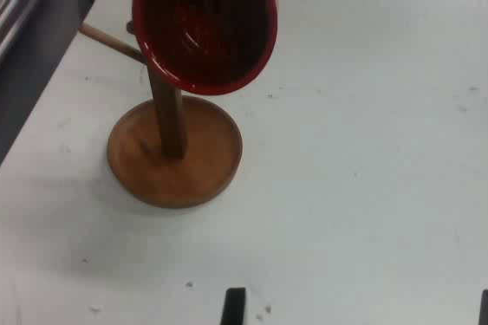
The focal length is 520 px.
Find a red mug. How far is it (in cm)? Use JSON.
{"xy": [209, 47], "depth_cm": 43.7}
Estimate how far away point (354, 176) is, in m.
0.60
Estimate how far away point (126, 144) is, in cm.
58.4
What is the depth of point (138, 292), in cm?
51.3
